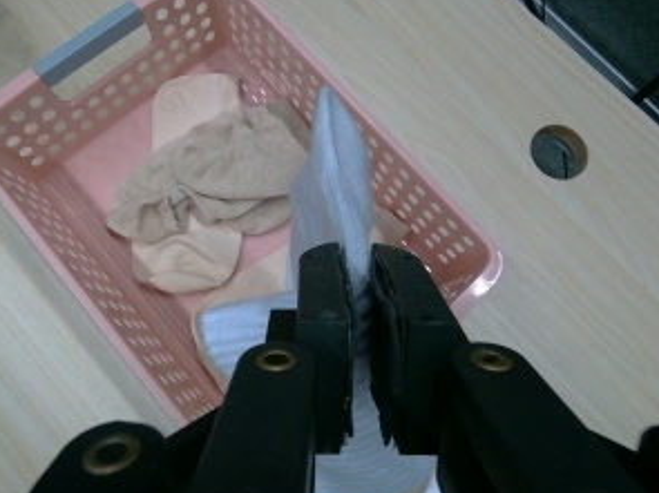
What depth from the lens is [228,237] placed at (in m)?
0.364

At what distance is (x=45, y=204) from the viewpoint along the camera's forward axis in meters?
0.340

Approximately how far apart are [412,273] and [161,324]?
0.295 meters

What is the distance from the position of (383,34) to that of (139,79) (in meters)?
0.207

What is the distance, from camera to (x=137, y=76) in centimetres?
36.2

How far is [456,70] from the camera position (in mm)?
421

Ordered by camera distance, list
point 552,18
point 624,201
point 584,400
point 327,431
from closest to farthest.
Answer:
point 327,431 → point 584,400 → point 624,201 → point 552,18

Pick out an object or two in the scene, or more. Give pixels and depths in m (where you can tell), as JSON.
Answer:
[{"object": "grey cloth", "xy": [331, 175]}, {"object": "pink basket", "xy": [65, 210], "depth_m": 0.363}]

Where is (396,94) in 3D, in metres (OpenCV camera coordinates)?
(0.056, -0.127, 0.411)

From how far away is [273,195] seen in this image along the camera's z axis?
0.353 metres

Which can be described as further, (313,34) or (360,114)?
(313,34)

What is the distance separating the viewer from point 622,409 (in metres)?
0.367

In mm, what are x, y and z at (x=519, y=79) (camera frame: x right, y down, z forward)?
(162, -144, 423)

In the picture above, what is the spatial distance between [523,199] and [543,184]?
2.3 centimetres

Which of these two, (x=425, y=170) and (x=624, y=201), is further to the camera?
(x=624, y=201)

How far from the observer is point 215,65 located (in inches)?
15.87

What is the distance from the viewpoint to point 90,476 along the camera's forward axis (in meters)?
0.051

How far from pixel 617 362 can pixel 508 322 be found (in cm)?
8.9
